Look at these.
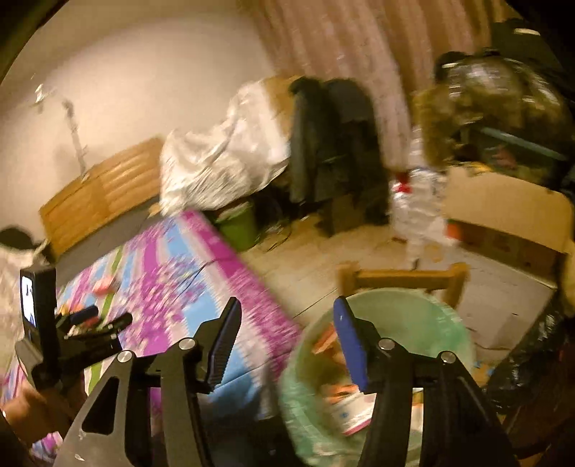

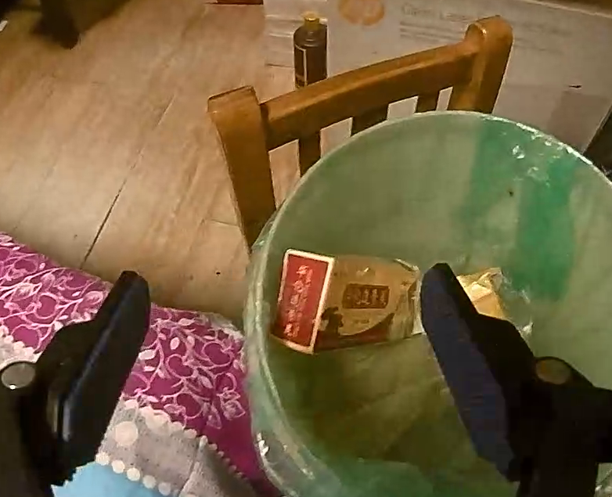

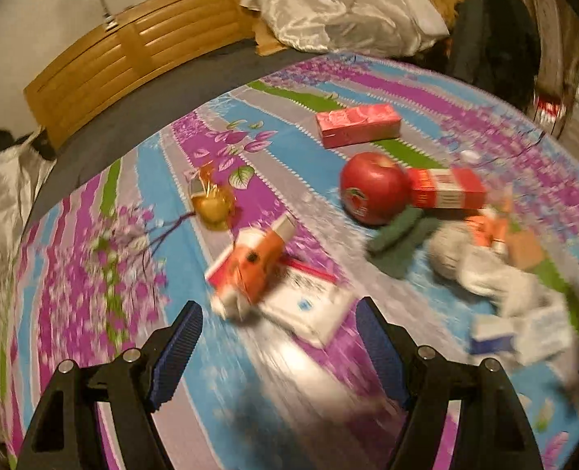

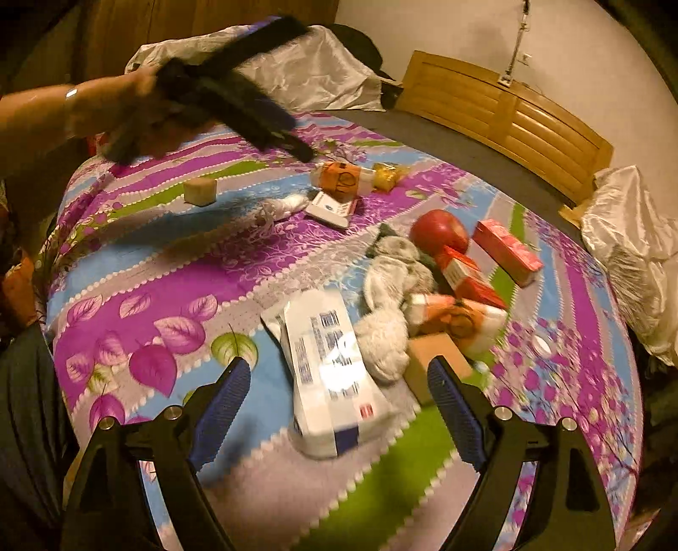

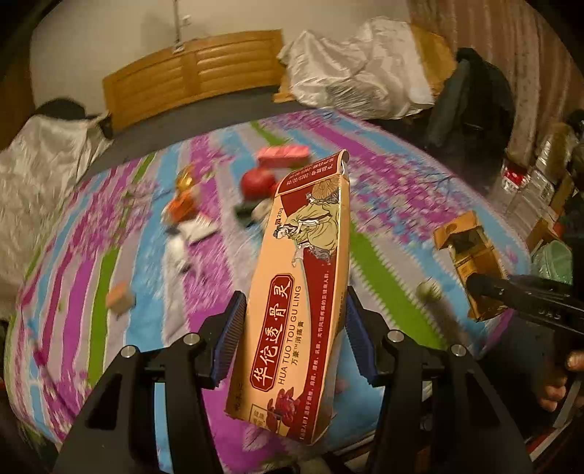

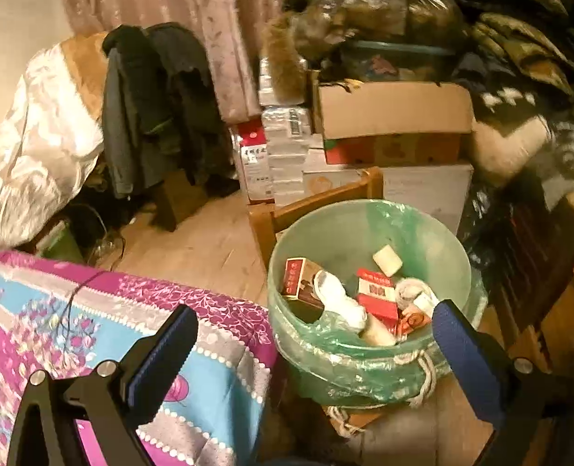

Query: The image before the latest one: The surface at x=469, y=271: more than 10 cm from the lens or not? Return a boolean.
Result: true
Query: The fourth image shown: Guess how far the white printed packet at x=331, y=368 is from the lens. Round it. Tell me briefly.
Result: It's 15 cm away.
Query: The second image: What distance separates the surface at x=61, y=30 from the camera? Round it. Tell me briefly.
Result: 114 cm from the camera.
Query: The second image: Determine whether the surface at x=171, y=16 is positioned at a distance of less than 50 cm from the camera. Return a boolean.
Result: false
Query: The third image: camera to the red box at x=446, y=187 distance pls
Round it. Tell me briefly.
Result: Somewhere near 22 cm.
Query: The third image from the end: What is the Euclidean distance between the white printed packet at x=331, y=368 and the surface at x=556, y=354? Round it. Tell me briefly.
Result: Around 30 cm, point to point.
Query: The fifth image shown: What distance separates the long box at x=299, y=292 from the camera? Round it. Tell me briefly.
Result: Approximately 9 cm.
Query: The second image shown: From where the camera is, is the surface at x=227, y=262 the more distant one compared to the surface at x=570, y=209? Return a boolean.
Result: true
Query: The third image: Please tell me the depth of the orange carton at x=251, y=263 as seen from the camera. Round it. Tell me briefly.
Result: The depth is 20 cm.
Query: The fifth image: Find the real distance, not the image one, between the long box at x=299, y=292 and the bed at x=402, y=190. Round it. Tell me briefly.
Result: Around 44 cm.
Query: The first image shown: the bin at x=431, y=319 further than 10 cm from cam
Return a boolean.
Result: true
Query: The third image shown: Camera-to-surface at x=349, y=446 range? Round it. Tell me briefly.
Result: Roughly 14 cm.
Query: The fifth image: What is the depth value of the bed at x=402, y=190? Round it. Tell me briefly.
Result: 44 cm from the camera.
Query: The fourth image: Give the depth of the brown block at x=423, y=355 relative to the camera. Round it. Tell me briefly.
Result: The camera is 18 cm from the brown block at x=423, y=355.
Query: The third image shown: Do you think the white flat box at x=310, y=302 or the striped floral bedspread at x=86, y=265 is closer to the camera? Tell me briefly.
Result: The white flat box is nearer the lens.
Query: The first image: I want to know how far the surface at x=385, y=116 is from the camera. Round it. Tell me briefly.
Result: Estimated at 93 cm.
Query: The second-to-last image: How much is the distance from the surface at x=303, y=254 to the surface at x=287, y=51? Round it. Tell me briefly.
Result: 172 cm or so.
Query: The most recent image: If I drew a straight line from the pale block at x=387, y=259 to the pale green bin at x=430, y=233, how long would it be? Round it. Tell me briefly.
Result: approx 8 cm
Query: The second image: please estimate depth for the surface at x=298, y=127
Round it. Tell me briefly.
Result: 33 cm, roughly.
